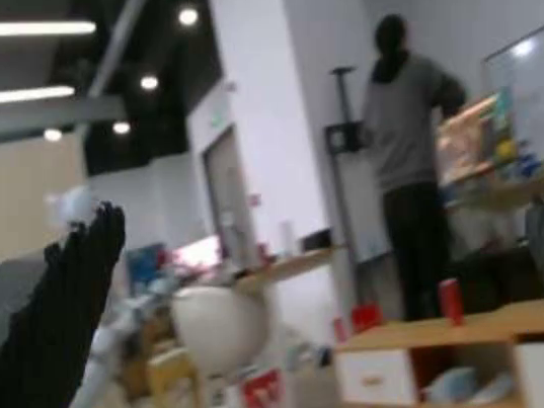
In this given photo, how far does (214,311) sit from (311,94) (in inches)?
80.52

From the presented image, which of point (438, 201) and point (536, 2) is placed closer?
point (438, 201)

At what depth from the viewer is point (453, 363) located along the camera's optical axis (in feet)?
6.560

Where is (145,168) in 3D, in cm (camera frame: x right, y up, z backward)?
(-198.0, 41.0, -783.8)

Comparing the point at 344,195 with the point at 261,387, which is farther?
the point at 344,195

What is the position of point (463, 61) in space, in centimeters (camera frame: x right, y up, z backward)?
(201.2, 112.3, -517.1)

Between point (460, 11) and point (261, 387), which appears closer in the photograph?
point (261, 387)

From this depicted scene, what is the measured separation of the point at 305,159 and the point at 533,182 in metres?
2.077

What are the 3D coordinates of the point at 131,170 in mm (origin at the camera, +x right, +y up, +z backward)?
(-2167, 380, -7718)

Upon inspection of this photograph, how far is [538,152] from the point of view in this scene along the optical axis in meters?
2.849

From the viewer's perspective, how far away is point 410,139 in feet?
9.059

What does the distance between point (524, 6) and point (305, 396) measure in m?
3.401

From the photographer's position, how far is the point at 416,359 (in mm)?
2000

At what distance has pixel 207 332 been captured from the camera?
10.115 ft

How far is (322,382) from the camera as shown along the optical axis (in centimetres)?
363.4

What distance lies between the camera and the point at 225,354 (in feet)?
10.183

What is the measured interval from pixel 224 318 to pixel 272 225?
6.884ft

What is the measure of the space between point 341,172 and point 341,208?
0.255 metres

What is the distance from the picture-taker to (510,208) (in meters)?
3.085

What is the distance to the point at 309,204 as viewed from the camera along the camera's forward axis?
4535 mm

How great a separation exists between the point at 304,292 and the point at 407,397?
233.9cm
